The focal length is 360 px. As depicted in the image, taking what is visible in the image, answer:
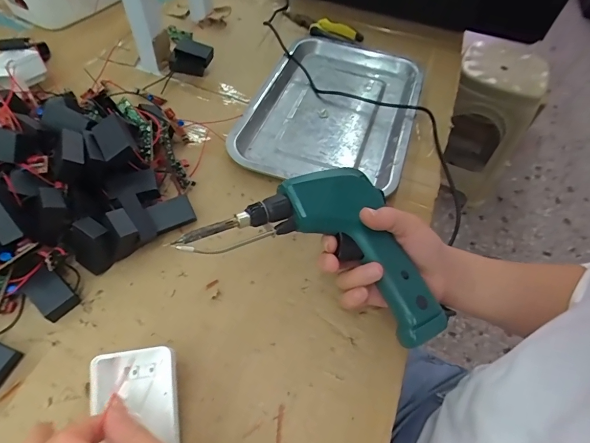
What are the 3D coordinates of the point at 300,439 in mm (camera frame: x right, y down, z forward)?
(4, 170, 278)

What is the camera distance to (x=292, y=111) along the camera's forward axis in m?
0.496

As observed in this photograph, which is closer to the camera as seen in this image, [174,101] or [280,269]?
[280,269]

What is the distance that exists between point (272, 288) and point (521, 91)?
1151 mm

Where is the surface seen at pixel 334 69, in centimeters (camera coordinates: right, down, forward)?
(6.2, -23.9, 56.1)

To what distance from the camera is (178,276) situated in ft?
1.142

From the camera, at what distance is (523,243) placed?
4.739 ft

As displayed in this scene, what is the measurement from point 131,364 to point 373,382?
0.198m

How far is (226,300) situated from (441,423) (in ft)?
0.715

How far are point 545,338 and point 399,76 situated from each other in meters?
0.433

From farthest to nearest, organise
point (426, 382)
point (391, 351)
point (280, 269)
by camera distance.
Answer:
point (426, 382) → point (280, 269) → point (391, 351)

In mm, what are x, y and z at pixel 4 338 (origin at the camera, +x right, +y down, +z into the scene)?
(-251, 101, 307)

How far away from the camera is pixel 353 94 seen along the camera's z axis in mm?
528

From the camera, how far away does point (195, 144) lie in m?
0.448

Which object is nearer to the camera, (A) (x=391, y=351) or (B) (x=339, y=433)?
(B) (x=339, y=433)

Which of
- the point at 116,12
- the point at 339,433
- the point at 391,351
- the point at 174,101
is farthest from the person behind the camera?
the point at 116,12

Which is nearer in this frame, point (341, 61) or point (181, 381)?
point (181, 381)

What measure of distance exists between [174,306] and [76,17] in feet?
1.735

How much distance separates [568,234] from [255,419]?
1680 millimetres

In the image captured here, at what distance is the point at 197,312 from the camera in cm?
33.0

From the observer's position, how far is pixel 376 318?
0.337 meters

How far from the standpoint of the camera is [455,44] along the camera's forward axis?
64.6 centimetres

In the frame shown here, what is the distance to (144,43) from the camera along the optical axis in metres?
0.494
